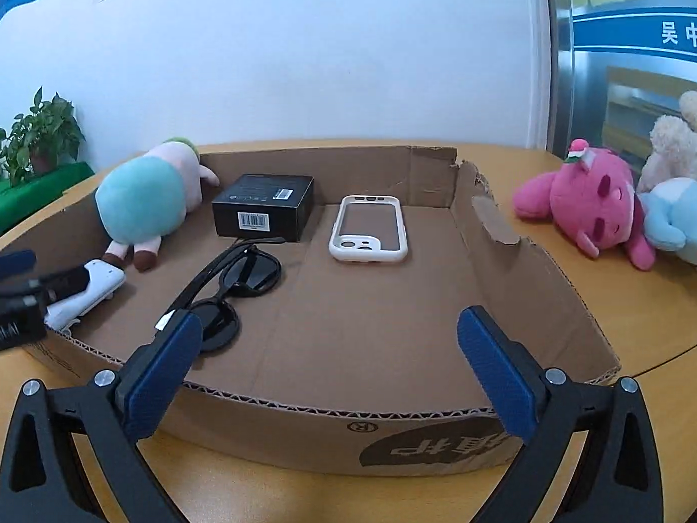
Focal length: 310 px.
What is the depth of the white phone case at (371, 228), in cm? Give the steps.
Physical size: about 7.6 cm
Opposite edges: (332, 228), (405, 229)
Size in the image = sqrt((405 - 332)^2 + (229 - 228)^2) = 73 px
Distance = focal length * physical size / size in the image = 310 * 7.6 / 73 = 32.3 cm
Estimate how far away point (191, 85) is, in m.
0.796
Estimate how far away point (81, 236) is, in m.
0.260
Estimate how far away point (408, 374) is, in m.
0.166
